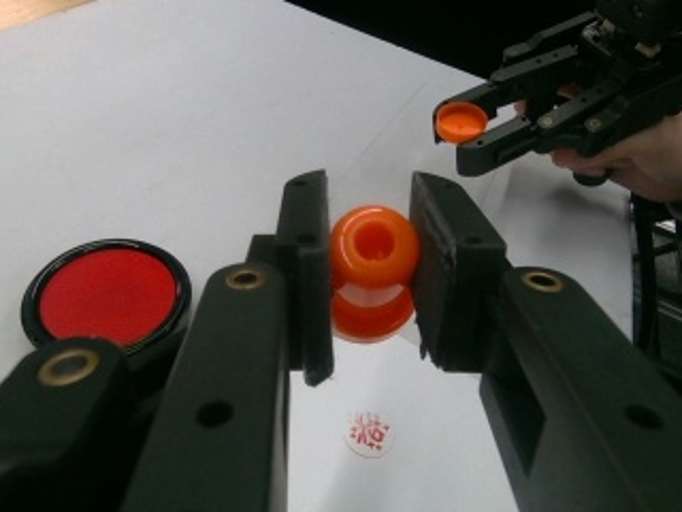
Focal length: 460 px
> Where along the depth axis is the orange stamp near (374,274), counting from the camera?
9.5 centimeters
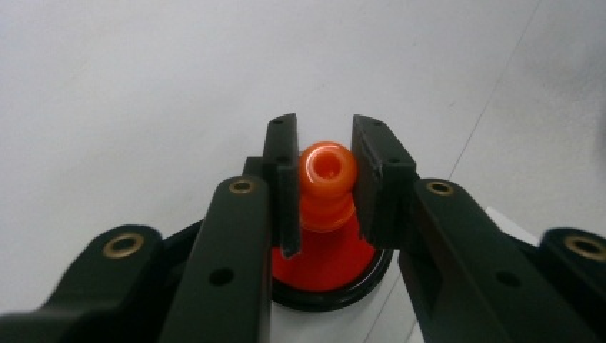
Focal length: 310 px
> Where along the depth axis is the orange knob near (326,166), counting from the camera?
10.3 centimeters
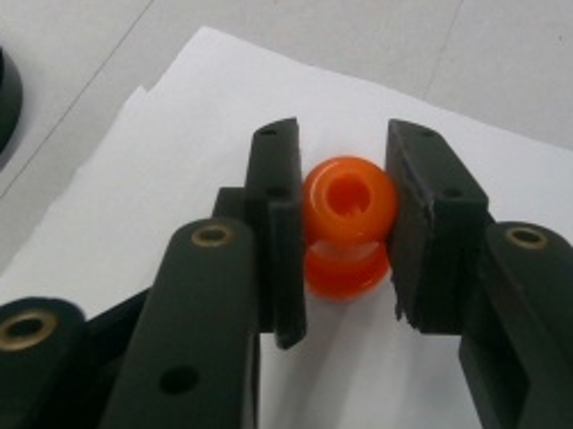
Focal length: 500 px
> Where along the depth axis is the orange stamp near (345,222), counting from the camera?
9.6 centimeters
